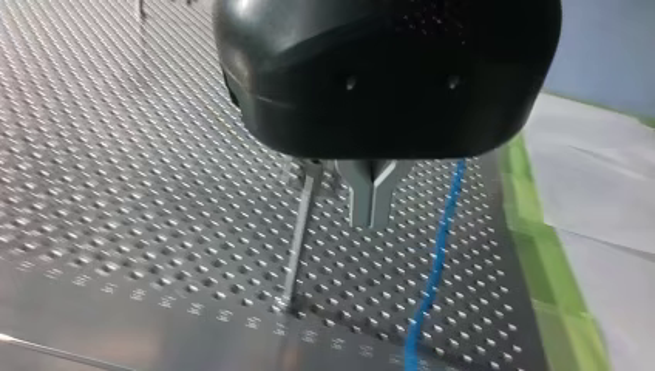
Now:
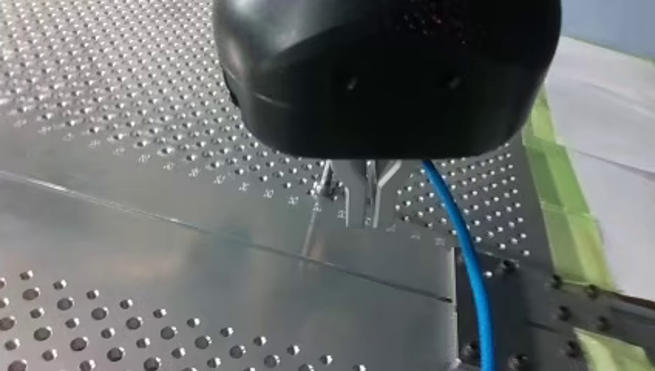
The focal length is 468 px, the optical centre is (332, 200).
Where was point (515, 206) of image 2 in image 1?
[505, 309]
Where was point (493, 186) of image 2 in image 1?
[480, 285]
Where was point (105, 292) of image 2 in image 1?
out of view
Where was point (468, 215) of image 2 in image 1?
[455, 327]
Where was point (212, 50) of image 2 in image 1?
[174, 135]
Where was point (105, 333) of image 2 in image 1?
out of view
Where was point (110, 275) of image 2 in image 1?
out of view
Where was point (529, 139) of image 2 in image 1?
[514, 222]
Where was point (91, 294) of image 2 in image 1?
out of view
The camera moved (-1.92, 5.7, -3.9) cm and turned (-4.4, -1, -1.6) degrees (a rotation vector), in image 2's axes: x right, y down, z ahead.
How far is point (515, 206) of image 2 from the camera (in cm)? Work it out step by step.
Same point in image 1: (505, 309)
Lens distortion: small
Corrected for the turn = (505, 309) rotated by (4.4, 1, 1.6) degrees = (509, 277)
Parallax in y = 277 - 206 = 71 px
Pixels from centre = 277 - 200 = 77 px
Depth = (focal length × move down - pixels from centre × move ahead) / parallax = (468 × 5.7 - 77 × (-3.9)) / 71 = (2667.6 - (-300.3)) / 71 = 2967.9 / 71 = 41.8 cm
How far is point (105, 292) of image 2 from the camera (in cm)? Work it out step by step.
Same point in image 1: out of view, so can't triangulate
Depth by eye ≈ 27.4 cm
